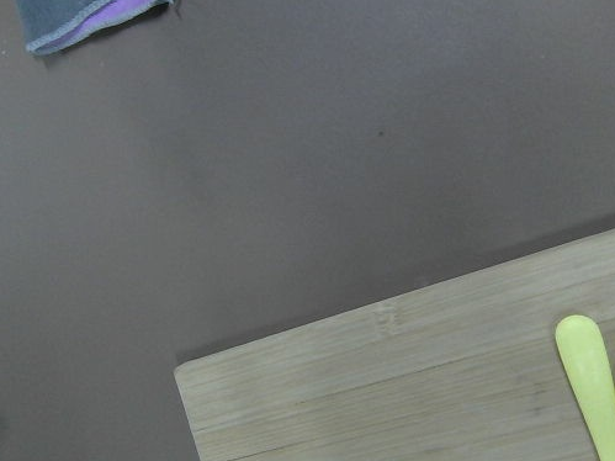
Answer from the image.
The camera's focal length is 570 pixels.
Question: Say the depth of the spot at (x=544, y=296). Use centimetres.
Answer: That's 30.8 centimetres.

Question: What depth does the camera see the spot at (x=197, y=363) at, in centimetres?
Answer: Looks like 36.8 centimetres.

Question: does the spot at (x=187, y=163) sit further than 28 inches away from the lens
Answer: No

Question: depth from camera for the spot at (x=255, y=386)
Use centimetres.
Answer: 35.7 centimetres or so.

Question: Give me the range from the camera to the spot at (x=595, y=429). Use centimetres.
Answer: The spot at (x=595, y=429) sits about 29.7 centimetres away.

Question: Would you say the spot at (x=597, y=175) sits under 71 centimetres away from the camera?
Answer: Yes

